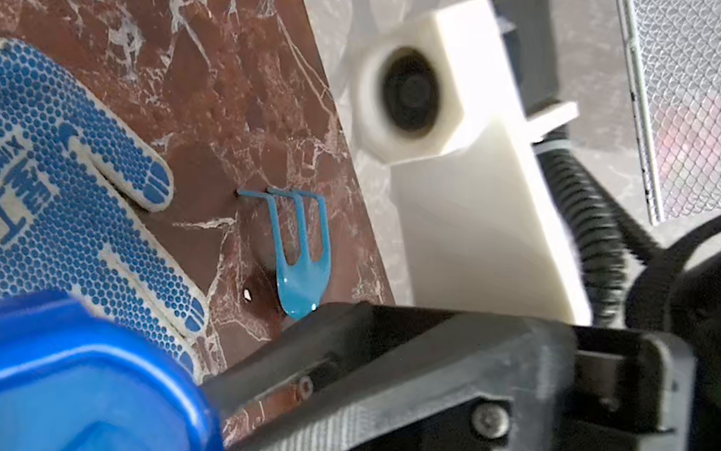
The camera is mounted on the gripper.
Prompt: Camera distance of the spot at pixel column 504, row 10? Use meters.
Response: 0.161 meters.

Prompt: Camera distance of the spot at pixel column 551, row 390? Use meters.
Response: 0.133 meters.

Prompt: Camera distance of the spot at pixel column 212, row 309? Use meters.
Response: 0.315 meters.

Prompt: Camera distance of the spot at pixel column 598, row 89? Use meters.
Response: 0.519 meters.

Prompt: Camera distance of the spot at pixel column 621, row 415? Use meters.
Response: 0.138 meters.

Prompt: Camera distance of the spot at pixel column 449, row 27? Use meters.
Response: 0.146 meters.

